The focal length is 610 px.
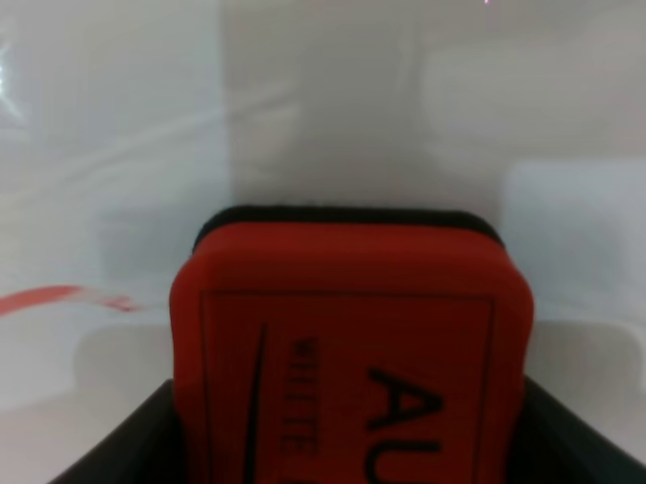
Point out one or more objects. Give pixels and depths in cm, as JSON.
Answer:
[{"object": "eraser", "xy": [349, 353], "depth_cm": 9.3}]

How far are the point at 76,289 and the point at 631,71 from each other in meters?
0.098

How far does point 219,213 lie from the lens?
10.3cm

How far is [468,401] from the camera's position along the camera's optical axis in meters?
0.095

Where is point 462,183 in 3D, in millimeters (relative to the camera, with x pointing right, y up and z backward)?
(23, 9, -101)

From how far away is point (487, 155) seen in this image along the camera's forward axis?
0.099m

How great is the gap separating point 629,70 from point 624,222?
0.98 inches

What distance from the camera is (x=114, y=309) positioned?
110 millimetres

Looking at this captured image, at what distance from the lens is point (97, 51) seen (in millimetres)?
94

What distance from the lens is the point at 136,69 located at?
0.095 meters

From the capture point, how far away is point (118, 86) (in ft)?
0.315

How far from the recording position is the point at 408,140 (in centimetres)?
9.8

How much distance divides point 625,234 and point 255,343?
0.210 feet

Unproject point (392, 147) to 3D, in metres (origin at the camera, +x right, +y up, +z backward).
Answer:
(0.011, 0.015, -0.099)
